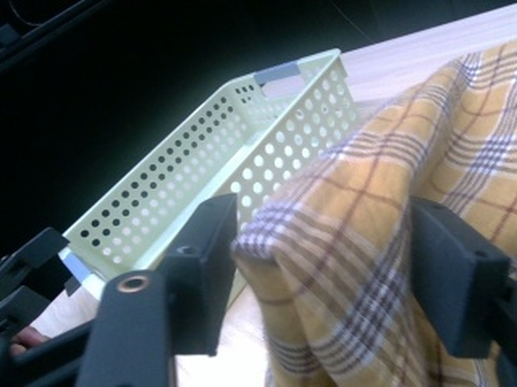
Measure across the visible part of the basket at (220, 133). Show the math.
True size ≈ 29.3 cm
Edge pixels: (84, 287), (340, 60)
Size in pixels = √((340 - 84)² + (287 - 60)²) = 342 px
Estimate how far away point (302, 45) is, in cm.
154.5
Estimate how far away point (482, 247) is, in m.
0.071
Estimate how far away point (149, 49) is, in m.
1.083
